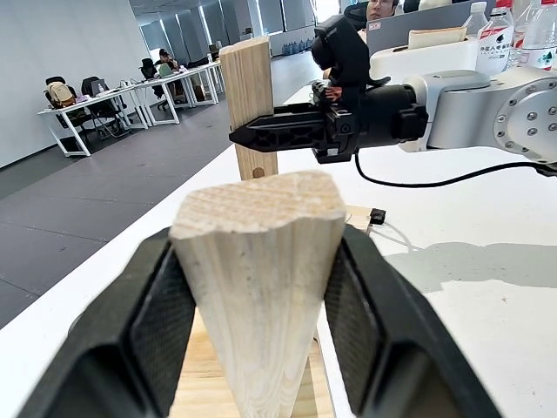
- Compare the depth of the spot at pixel [398, 255] and the spot at pixel [440, 135]. Which is farther?
= spot at pixel [398, 255]
- Depth estimate for the spot at pixel [215, 246], please. Answer in cm. Just the number.
= 6.7
- If I'm looking through this camera, how far away is the spot at pixel [303, 270]? Answer in cm. Just the number.
= 7.4
- Estimate how far from the lens the spot at pixel [526, 270] is. Answer in cm. Just the number.
= 28.7
- Which is further off, the spot at pixel [385, 121] or the spot at pixel [304, 219]?
= spot at pixel [385, 121]
- Report the point-to-point distance between the spot at pixel [215, 246] and the spot at pixel [440, 135]. Answer in cm. Just the number.
= 23.3
